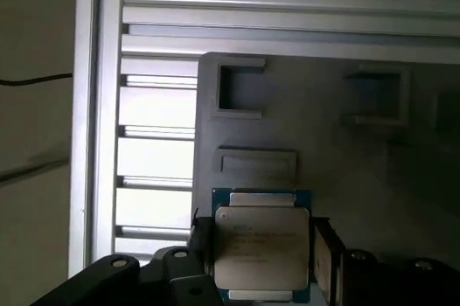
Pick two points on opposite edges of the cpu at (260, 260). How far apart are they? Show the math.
Actual size ≈ 5.0 cm
Opposite edges: (260, 301), (262, 189)
Size in the image = √((262 - 260)² + (301 - 189)²) = 112 px
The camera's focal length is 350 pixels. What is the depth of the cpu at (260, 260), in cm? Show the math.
Distance = focal length × actual size / size in the image = 350 × 5.0 / 112 = 15.6 cm
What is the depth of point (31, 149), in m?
1.129
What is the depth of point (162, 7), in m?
0.265
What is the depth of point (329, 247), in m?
0.127
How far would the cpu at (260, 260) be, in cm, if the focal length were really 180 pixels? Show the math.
Distance = focal length × actual size / size in the image = 180 × 5.0 / 112 = 8.0 cm
